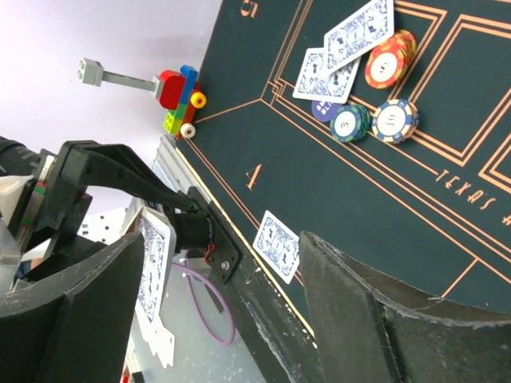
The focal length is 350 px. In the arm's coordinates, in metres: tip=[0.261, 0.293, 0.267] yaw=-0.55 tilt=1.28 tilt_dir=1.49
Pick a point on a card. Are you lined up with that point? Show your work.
Card: pixel (276, 241)
Where the gripper would land if it went straight down: (472, 263)
Error right in the image ≈ -0.232 m
Error up in the image ≈ 0.035 m
Image right, in the arm's axes = (cos(yaw), sin(yaw)) = (cos(-0.55), sin(-0.55)) = (0.853, -0.523)
Image up, in the arm's axes = (-sin(yaw), cos(yaw)) = (0.523, 0.853)
Move = error right · image right + error up · image up = -0.232 · (0.853, -0.523) + 0.035 · (0.523, 0.853) = (-0.180, 0.151) m
Goal = tip + move = (0.261, 0.293) + (-0.180, 0.151) = (0.081, 0.444) m
Distance to move = √((-0.180)² + 0.151²) = 0.235 m
Lined up (within 0.02 m)? 0.235 ≥ 0.02, so no
